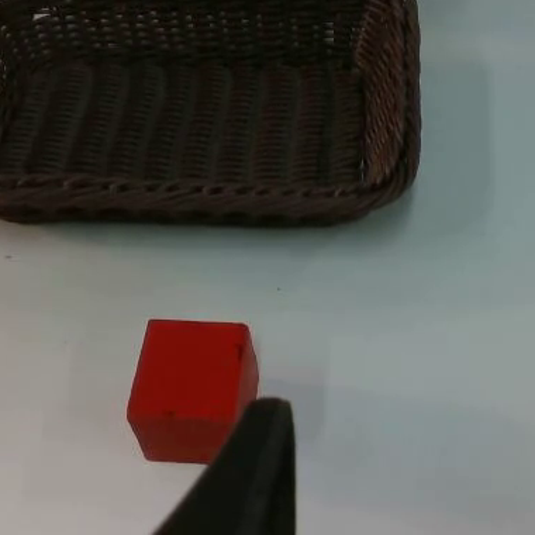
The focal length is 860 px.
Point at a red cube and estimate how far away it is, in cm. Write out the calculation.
Location: (197, 369)
Endpoints: (189, 462), (196, 323)
Size in the image = sqrt((196 - 189)^2 + (462 - 323)^2) = 139 px
Physical size ≈ 6.7 cm
Depth = focal length * physical size / size in the image = 860 * 6.7 / 139 = 41.5 cm
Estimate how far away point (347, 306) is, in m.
0.463
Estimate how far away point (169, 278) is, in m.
0.481
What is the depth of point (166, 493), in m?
0.401
